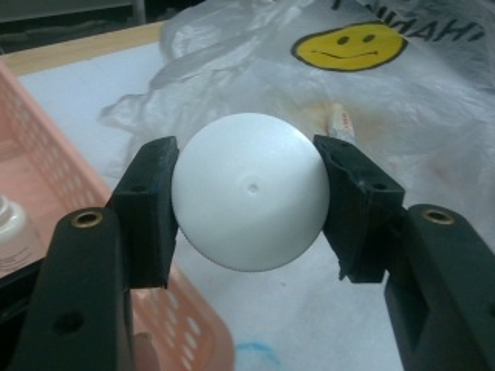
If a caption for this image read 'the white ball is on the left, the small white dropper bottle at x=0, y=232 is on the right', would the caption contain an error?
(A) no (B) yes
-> B
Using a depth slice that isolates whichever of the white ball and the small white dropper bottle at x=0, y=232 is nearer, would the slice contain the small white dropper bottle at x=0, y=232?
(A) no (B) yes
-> A
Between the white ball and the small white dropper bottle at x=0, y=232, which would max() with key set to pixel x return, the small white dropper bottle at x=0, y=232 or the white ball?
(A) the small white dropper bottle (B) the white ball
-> B
